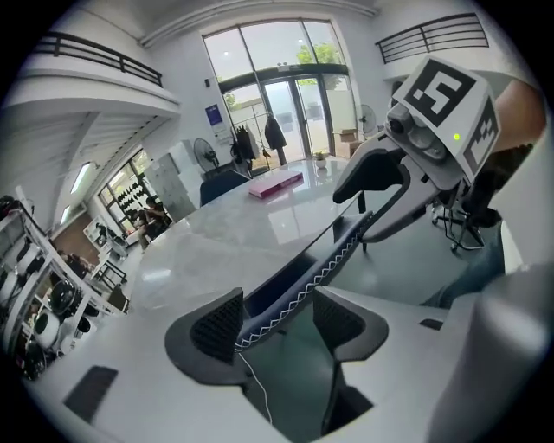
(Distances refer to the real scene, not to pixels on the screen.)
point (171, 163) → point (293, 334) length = 4226 mm.
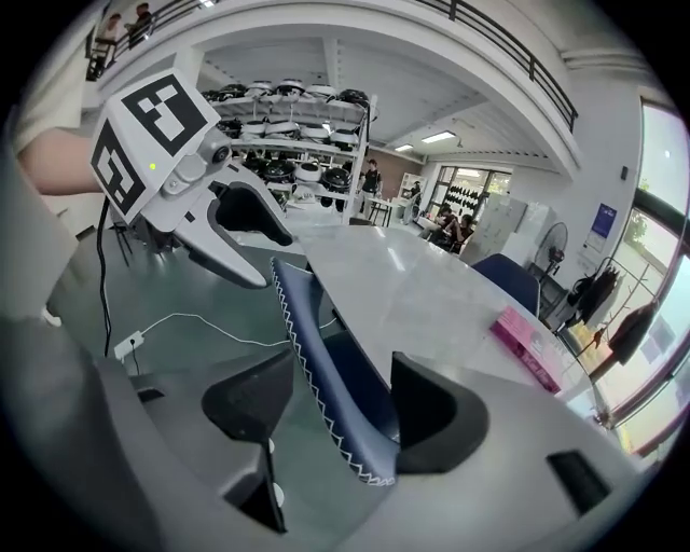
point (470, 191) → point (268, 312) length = 6254 mm.
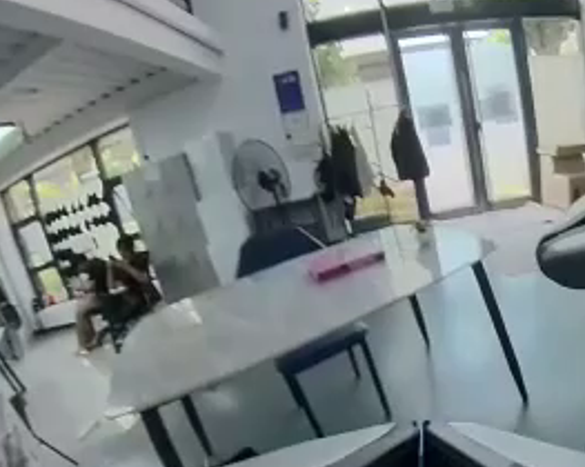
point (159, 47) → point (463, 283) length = 3521 mm.
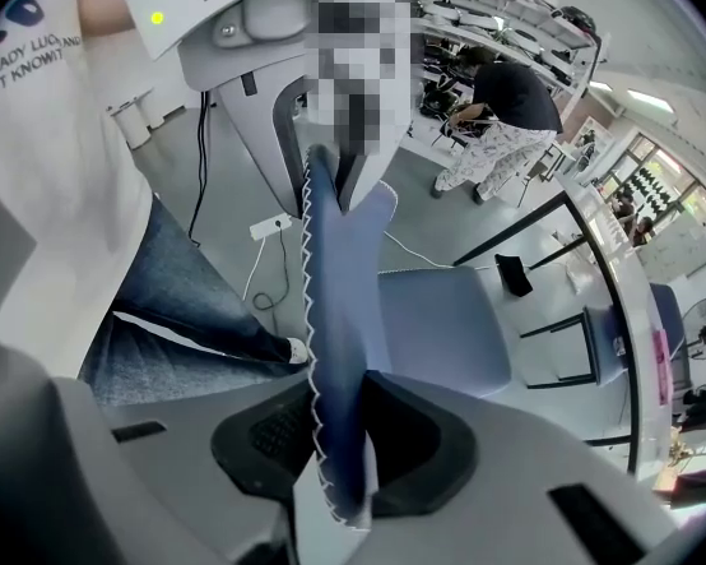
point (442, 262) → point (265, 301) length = 1126 mm.
